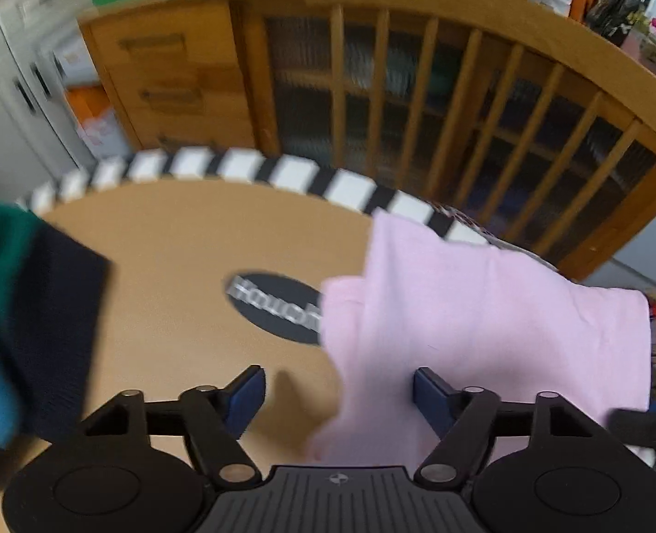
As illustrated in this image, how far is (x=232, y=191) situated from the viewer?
259 millimetres

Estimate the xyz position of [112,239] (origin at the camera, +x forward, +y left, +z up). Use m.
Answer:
(0.237, 0.172, 0.024)

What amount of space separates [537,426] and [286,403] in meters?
0.139

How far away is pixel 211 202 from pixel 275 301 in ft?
0.333

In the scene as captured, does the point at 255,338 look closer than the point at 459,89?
Yes

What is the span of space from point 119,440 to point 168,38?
79.4 cm

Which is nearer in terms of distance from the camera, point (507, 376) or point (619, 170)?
point (507, 376)

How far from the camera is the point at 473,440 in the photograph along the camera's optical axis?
0.221 ft

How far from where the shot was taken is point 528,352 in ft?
0.539

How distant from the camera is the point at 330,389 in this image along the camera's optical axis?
0.183m

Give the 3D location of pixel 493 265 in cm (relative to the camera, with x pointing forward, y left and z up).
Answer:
(18.8, -9.7, 0.1)

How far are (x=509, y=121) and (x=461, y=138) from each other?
9.4 centimetres

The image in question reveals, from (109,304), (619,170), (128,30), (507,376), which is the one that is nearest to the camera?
(507,376)

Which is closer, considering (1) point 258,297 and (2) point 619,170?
(1) point 258,297

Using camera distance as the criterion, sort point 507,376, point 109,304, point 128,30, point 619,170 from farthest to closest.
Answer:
point 128,30 → point 619,170 → point 109,304 → point 507,376

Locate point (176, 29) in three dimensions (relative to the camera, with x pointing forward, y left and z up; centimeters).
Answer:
(54.4, 31.8, 49.8)

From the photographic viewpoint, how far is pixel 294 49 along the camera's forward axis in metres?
0.569

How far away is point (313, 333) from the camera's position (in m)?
0.197

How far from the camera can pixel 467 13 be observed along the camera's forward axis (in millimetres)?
323

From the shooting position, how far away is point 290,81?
0.638 metres

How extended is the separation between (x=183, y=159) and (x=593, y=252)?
2.450 ft

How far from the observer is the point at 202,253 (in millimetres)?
230

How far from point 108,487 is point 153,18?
81.1 cm
